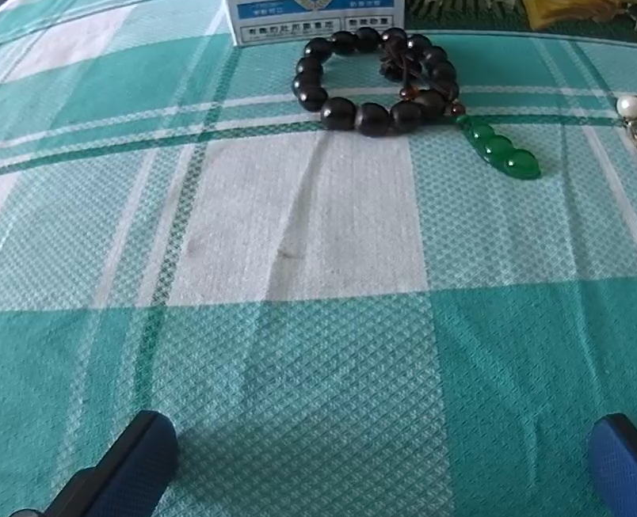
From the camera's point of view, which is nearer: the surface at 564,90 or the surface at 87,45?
the surface at 564,90
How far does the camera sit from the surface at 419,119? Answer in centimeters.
17 cm
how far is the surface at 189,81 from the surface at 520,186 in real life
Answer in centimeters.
16 cm
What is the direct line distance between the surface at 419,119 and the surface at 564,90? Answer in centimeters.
8 cm
